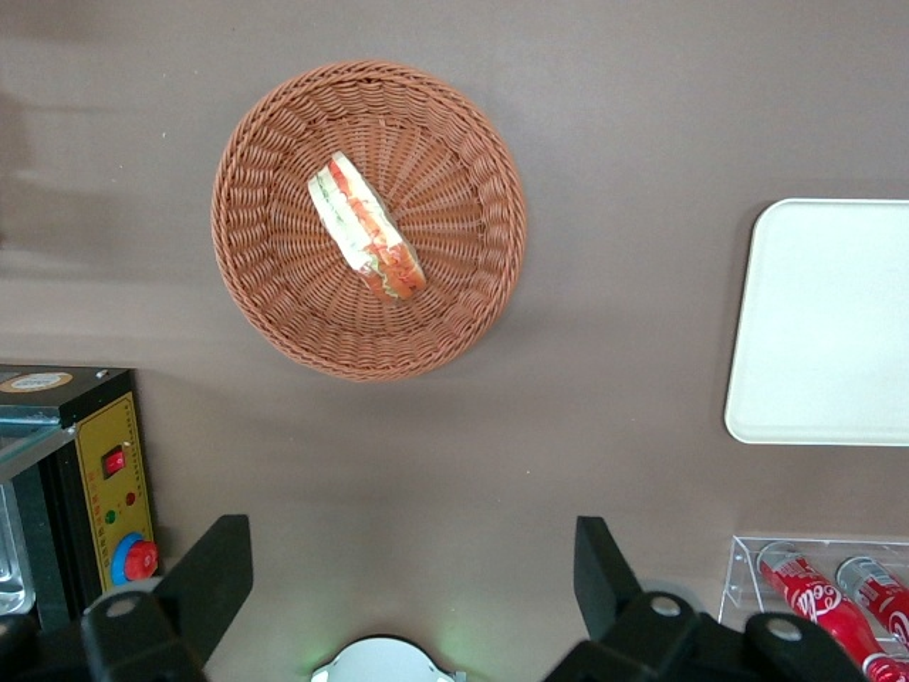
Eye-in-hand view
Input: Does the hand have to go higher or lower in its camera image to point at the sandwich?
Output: up
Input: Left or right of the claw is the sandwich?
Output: left
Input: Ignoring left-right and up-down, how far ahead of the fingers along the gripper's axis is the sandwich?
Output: 32cm
